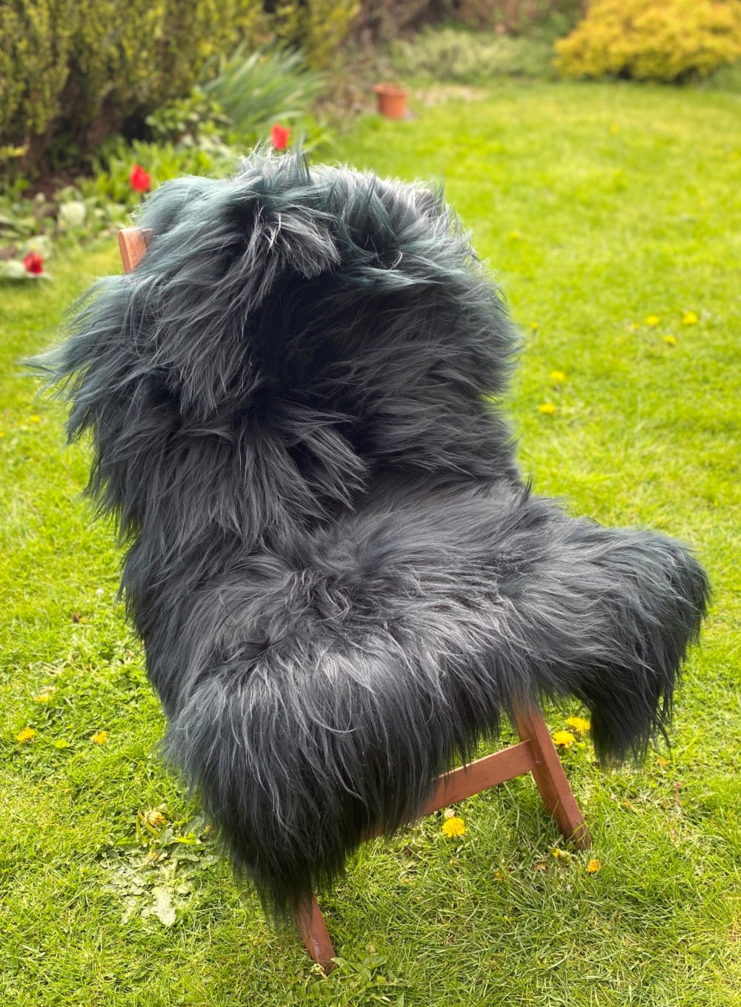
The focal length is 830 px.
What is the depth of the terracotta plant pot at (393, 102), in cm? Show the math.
Opposite edges: (391, 84), (391, 120)
Physical size ≈ 28.5 cm
Apparent size = 120 - 84 = 36 px
Depth = focal length · physical size / apparent size = 830 · 28.5 / 36 = 657.1 cm
